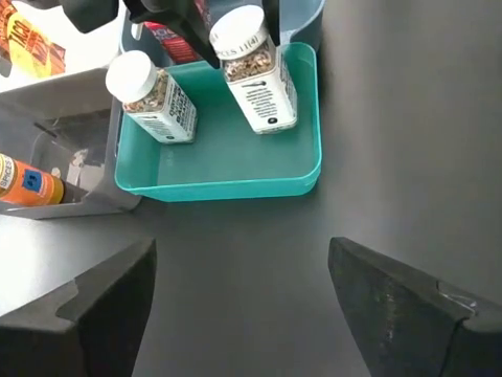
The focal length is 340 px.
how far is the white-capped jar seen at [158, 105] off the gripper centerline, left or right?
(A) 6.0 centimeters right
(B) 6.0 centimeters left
(B)
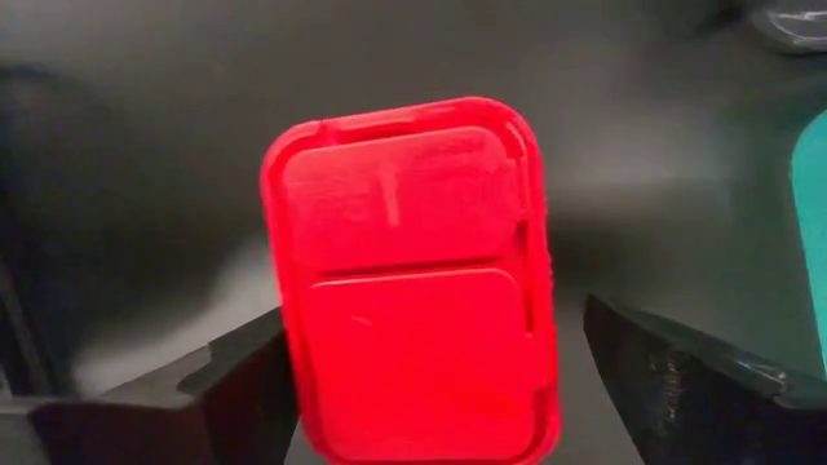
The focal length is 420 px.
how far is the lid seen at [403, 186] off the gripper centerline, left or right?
1.2 centimeters left.
